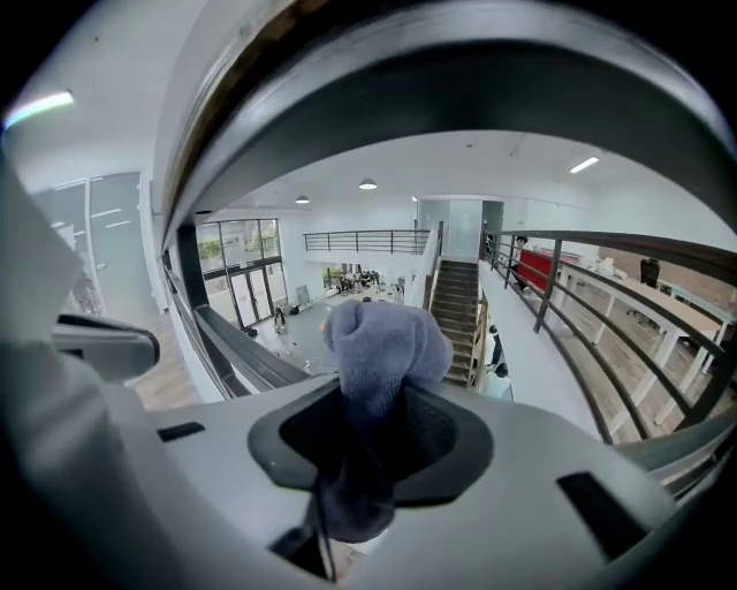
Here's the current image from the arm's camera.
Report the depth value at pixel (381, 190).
~5.92 m

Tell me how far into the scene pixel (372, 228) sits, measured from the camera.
~6.85 m

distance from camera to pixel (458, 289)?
~4.75 m

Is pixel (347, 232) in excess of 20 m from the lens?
no

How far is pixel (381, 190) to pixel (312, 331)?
~6.14 m

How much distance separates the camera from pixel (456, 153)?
~4.29 m

